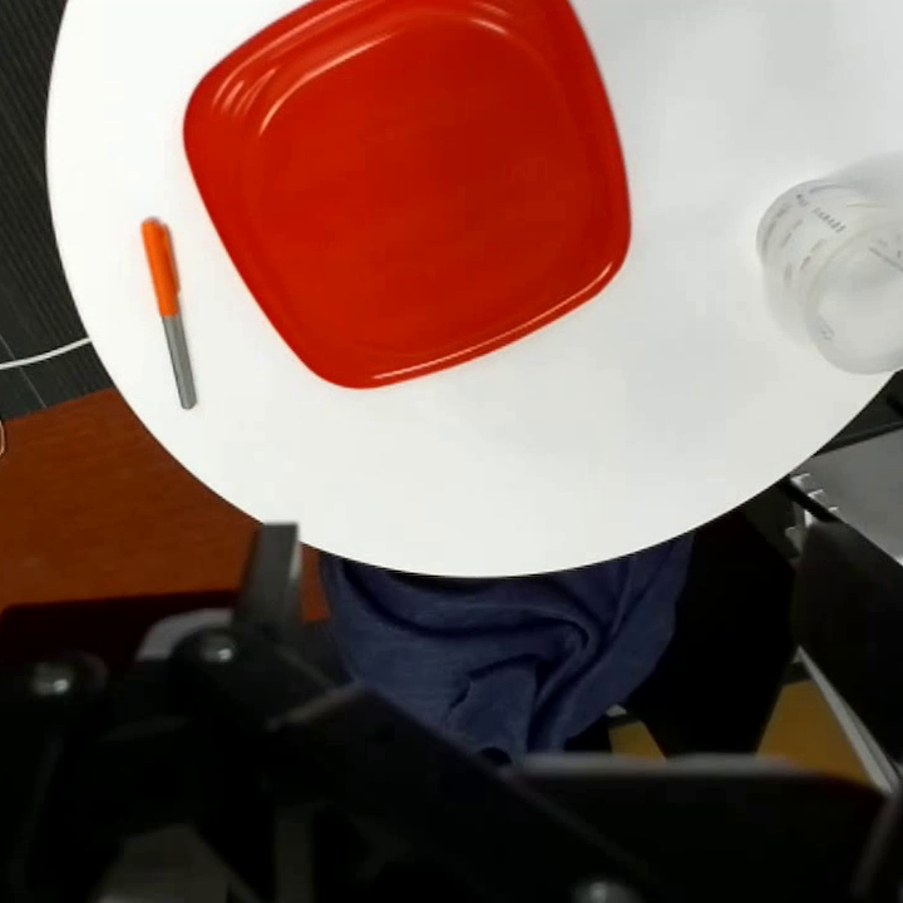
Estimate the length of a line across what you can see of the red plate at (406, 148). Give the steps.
Actual size ≈ 25.2 cm
Edges: (226, 246), (605, 95)
Size in the image = √((605 - 226)² + (246 - 95)²) = 408 px
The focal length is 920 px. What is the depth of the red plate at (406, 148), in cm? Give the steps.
Distance from the camera = focal length × actual size / size in the image = 920 × 25.2 / 408 = 56.8 cm
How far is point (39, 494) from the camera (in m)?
1.567
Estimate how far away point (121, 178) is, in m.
0.583
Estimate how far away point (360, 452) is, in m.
0.713
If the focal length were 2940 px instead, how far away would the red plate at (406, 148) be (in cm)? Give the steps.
Distance from the camera = focal length × actual size / size in the image = 2940 × 25.2 / 408 = 181.6 cm
